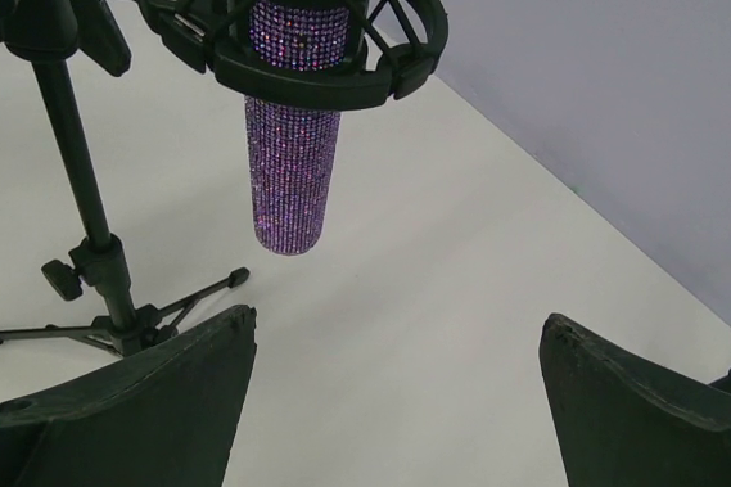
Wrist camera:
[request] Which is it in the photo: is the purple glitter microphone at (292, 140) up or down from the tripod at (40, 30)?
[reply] down
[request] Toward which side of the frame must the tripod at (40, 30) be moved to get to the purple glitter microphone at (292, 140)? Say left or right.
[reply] right
